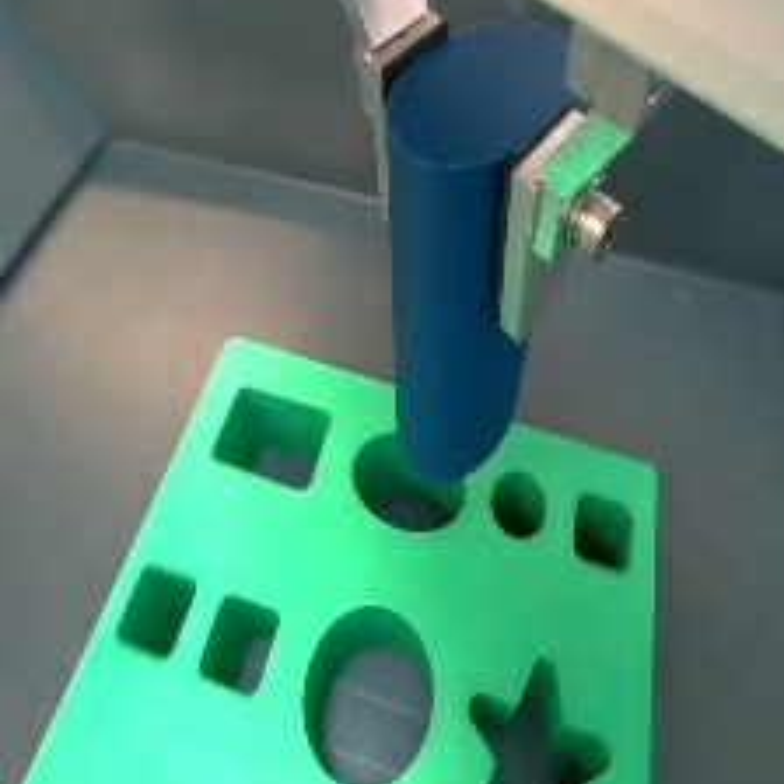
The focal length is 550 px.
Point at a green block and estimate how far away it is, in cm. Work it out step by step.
Location: (540, 575)
Opposite edges: (124, 574), (652, 574)
Size in pixels = 652 - 124 = 528 px
Actual size ≈ 23.4 cm
Distance from the camera = focal length * actual size / size in pixels = 550 * 23.4 / 528 = 24.4 cm
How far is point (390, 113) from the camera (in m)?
0.124
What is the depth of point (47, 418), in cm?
32.9
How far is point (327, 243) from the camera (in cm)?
39.9
